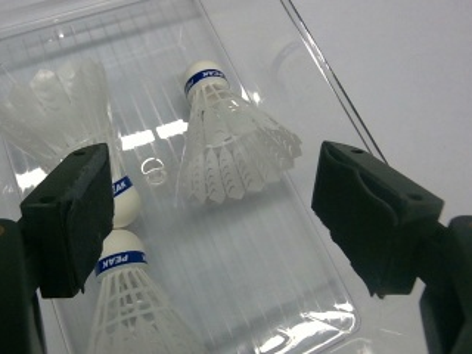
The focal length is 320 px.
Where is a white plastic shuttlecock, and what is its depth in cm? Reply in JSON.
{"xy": [242, 148], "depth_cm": 17.3}
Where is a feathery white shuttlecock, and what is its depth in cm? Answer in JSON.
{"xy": [52, 118], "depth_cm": 14.0}
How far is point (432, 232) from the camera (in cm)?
7.3
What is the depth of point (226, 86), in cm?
18.0
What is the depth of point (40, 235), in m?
0.07
